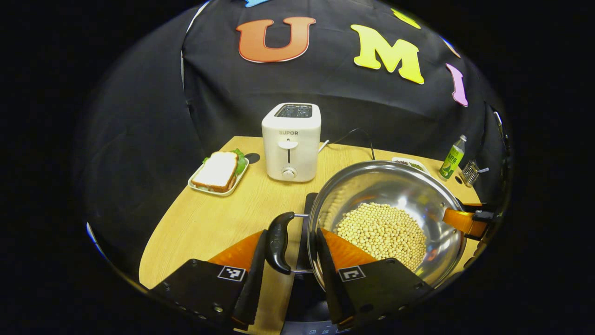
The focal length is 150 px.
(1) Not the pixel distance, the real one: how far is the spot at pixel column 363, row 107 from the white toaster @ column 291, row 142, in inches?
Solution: 17.6 inches
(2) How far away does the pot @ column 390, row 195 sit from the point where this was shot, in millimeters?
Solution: 232 millimeters
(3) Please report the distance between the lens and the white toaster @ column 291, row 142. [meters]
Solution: 0.318 meters
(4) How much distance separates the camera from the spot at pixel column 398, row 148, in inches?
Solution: 25.2 inches
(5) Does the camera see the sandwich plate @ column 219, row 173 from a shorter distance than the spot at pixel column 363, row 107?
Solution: Yes
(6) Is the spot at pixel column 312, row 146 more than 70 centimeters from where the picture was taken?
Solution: No
